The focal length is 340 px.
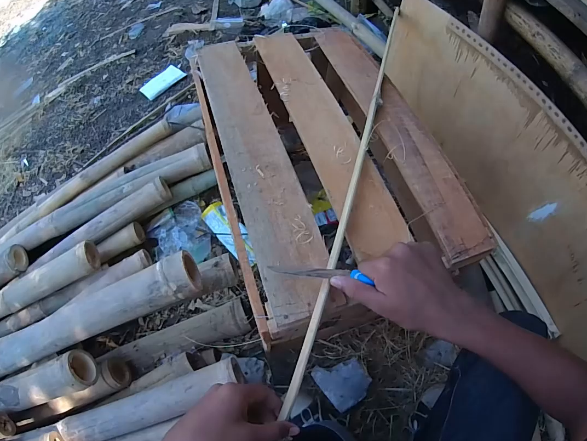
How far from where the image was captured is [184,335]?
725 mm

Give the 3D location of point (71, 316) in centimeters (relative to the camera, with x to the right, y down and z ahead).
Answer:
(-43.0, 17.5, 52.8)

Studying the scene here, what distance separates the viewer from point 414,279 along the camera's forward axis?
0.312 meters

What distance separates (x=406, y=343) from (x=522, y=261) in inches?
14.18

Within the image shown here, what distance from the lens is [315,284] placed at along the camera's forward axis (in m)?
0.388

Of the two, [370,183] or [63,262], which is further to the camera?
[63,262]

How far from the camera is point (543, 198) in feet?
1.921

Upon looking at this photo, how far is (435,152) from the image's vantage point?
0.514 meters

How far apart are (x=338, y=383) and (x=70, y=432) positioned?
59.0cm

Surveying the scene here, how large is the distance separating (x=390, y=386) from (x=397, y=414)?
7.8 cm

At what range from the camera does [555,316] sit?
58.9 cm

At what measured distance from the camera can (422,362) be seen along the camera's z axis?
667 millimetres

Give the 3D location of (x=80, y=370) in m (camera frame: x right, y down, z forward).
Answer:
(-0.435, 0.296, 0.533)

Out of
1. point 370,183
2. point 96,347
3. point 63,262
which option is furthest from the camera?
point 96,347

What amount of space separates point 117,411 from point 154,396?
9.8 cm

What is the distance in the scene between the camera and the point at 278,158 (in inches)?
18.96

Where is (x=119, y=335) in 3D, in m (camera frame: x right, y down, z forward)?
(-0.497, 0.318, 0.826)

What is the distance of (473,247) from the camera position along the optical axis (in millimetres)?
431

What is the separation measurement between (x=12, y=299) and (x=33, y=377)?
35.9 centimetres

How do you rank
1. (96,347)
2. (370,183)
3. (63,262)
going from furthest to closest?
1. (96,347)
2. (63,262)
3. (370,183)

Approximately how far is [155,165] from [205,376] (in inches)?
23.41
